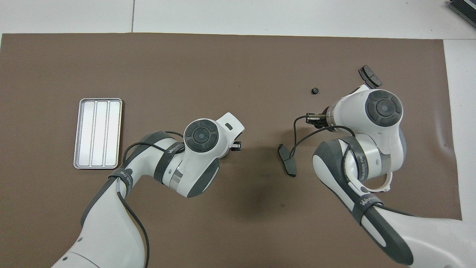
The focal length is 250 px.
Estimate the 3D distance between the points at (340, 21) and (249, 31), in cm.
34.3
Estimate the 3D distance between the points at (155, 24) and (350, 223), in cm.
97.6
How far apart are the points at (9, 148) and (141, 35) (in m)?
0.59
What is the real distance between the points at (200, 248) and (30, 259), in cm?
54.1
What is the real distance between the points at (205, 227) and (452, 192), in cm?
83.6
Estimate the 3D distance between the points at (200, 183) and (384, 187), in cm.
64.6
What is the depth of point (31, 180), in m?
0.85
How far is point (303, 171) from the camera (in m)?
0.86
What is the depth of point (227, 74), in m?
0.91
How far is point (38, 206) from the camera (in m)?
0.83
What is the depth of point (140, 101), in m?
0.89
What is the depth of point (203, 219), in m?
0.85
